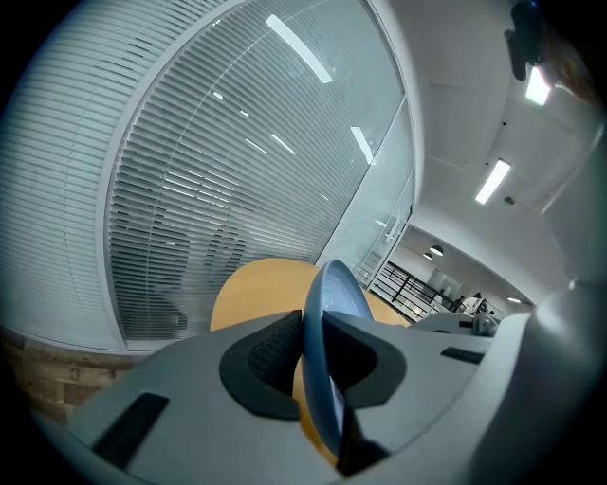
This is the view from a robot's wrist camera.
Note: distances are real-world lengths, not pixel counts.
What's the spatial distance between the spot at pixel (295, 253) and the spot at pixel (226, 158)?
23.9 in

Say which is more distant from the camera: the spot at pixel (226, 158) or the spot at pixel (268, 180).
the spot at pixel (268, 180)

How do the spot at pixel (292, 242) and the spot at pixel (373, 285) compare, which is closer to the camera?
the spot at pixel (292, 242)

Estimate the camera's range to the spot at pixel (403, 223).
112.5 in

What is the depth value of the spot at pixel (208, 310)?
24.2 in

